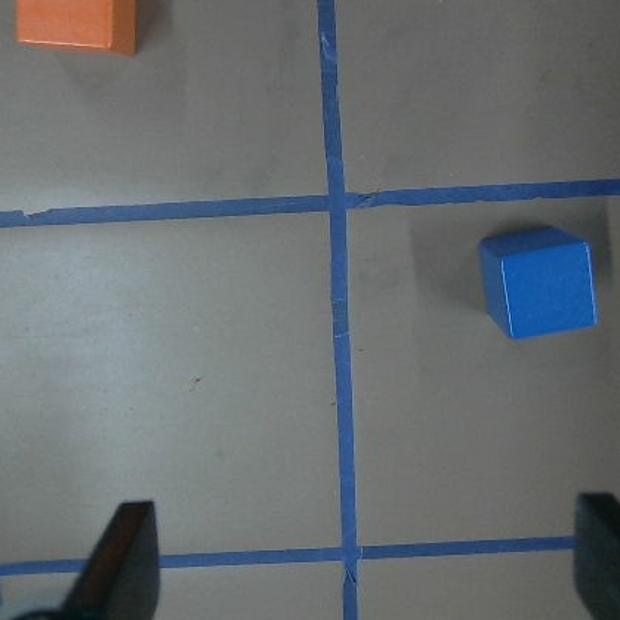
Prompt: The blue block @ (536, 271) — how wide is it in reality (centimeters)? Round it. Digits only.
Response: 6

